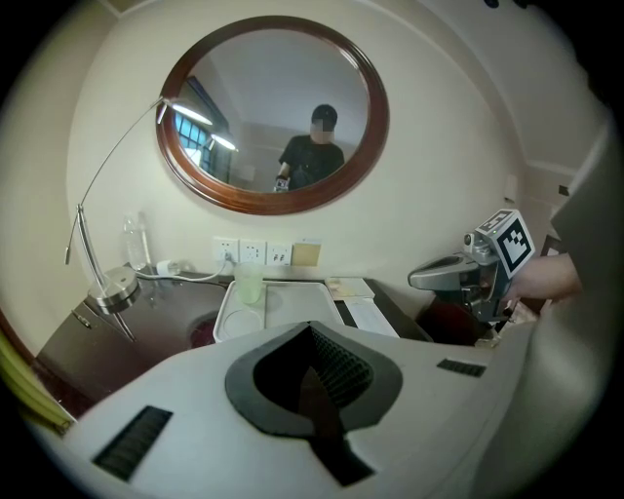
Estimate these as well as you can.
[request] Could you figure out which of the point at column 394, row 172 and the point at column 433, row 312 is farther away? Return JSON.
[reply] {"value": "point at column 433, row 312"}
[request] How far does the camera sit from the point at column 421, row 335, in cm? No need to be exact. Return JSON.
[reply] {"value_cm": 36}
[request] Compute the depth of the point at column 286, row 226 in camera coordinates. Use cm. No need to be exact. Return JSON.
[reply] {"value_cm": 50}
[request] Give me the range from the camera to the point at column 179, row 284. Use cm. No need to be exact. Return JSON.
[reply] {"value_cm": 40}
